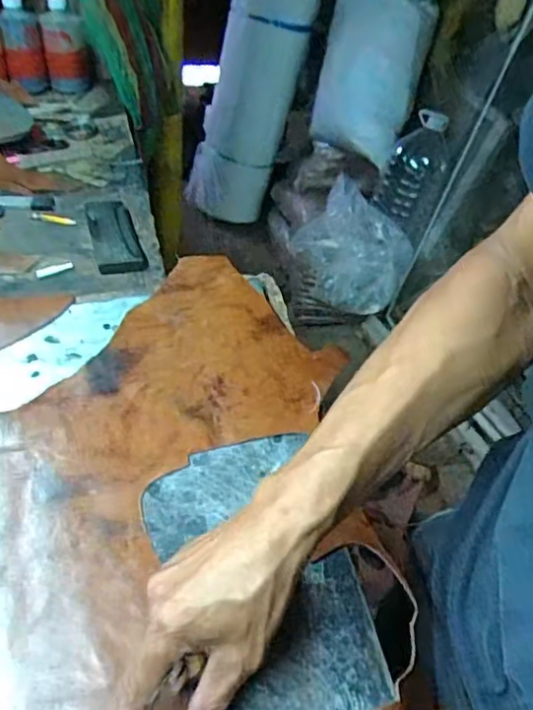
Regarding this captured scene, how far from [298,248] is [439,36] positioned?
0.769m

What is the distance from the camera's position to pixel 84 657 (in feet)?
1.242

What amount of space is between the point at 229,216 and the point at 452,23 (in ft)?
3.275

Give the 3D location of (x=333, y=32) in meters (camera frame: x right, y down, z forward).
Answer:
(0.198, -0.958, 1.747)

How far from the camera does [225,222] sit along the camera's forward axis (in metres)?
2.319

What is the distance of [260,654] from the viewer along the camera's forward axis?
332 millimetres

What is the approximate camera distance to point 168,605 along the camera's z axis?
330 mm

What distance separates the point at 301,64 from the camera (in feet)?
7.174

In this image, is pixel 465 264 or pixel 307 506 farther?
pixel 465 264

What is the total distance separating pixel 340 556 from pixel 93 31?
38.43 inches

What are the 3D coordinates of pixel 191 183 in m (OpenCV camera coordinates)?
(-0.279, -0.639, 2.201)

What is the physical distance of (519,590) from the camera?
1.010ft

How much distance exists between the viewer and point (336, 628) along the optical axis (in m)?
0.400

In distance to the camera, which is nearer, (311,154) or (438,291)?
(438,291)

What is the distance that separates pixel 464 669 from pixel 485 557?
2.69 inches

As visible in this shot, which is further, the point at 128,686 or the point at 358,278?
the point at 358,278

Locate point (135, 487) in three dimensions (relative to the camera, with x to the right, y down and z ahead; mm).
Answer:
(-103, 104, 467)

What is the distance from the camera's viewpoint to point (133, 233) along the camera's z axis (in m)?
0.746

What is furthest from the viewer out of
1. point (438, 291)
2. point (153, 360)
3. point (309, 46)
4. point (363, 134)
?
point (309, 46)

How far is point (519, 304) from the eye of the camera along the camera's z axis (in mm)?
365

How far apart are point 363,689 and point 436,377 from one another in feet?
0.655

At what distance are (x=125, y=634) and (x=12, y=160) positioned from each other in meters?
0.744

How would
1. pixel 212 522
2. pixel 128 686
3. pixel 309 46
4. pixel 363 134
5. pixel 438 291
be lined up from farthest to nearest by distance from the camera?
pixel 309 46 → pixel 363 134 → pixel 212 522 → pixel 438 291 → pixel 128 686
